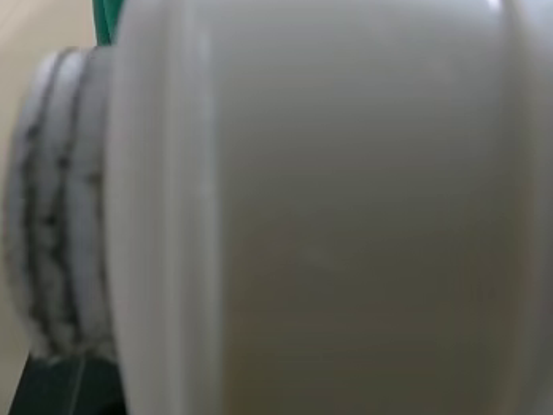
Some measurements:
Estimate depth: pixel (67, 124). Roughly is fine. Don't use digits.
seven centimetres
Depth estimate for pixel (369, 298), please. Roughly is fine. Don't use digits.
seven centimetres
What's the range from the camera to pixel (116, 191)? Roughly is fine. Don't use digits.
seven centimetres
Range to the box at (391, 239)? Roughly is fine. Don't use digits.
seven centimetres
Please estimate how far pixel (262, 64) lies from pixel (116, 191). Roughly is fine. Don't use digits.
two centimetres
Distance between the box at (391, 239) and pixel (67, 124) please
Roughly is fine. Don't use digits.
four centimetres
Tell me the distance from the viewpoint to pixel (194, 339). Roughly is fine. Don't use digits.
seven centimetres
